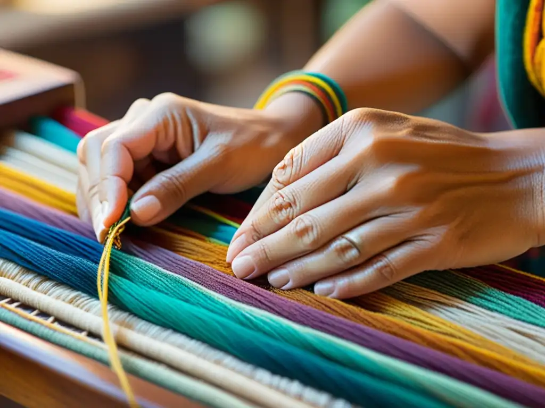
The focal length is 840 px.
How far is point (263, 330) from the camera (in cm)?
48.2
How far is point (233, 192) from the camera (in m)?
0.613
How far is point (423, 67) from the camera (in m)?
0.728
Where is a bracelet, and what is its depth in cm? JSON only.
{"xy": [310, 88], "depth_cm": 65.7}
